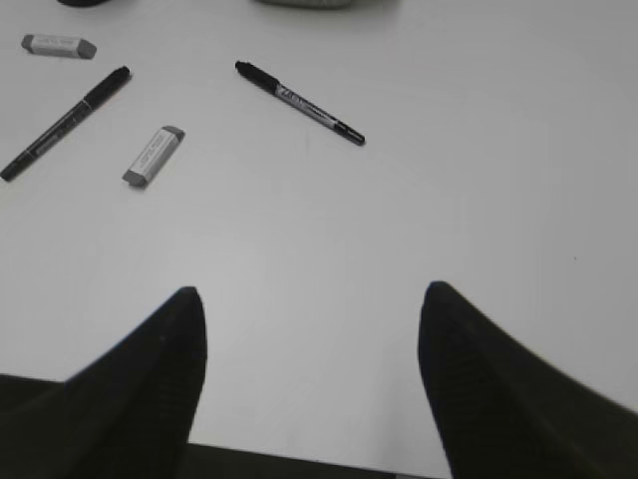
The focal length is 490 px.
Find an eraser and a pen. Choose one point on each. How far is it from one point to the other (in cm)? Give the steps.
Eraser: pixel (54, 45), depth ≈ 44.8 cm
Pen: pixel (246, 70), depth ≈ 43.7 cm
Difference in the image plane ≈ 17.8 cm
Depth difference = 44.8 - 43.7 = 1.1 cm
Straight-line distance = √(difference in the image plane² + depth difference²) = √(17.8² + 1.1²) = 17.8 cm
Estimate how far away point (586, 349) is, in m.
0.333
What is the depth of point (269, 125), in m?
0.419
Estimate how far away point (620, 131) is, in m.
0.416
